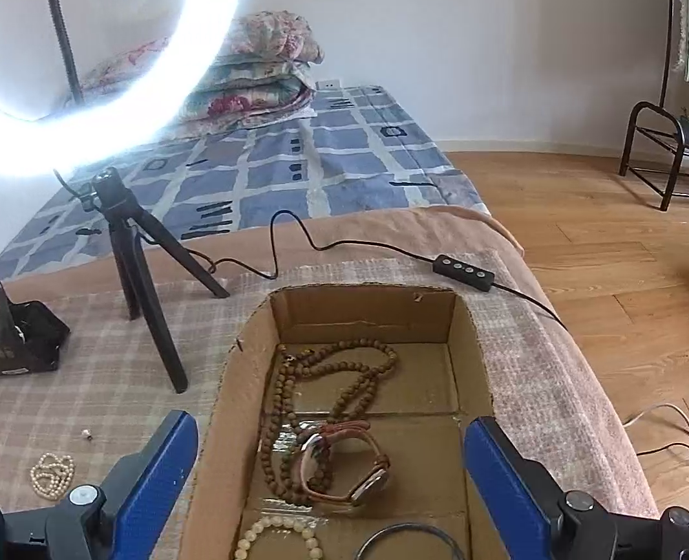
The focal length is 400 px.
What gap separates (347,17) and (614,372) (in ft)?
4.621

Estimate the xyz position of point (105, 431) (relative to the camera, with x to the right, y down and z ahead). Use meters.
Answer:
(-0.214, 0.134, 0.292)

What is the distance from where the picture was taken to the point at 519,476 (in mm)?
77

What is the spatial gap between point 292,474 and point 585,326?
0.794 metres

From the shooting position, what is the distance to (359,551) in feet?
0.675

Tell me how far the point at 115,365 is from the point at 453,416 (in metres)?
0.330

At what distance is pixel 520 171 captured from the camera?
1.446 m

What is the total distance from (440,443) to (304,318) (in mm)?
157

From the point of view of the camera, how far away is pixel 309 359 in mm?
333

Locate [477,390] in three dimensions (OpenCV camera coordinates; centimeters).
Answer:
(9.2, 7.5, 25.5)

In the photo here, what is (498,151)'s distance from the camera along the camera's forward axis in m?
1.605

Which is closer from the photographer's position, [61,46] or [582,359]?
[61,46]

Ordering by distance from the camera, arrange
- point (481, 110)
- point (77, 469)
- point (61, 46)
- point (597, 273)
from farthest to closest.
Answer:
point (481, 110)
point (597, 273)
point (77, 469)
point (61, 46)

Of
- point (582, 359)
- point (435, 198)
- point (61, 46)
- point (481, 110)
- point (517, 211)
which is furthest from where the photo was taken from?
point (481, 110)

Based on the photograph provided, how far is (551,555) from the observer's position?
5.5 centimetres

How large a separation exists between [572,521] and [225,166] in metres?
0.857

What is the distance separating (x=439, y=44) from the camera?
4.383ft

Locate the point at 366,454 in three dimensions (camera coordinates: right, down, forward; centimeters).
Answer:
(1.6, 12.5, 26.6)

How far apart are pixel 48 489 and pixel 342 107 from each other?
3.868ft

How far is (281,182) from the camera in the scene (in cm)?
70.8

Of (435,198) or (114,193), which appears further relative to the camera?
(435,198)

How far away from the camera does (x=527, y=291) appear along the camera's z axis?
0.411m
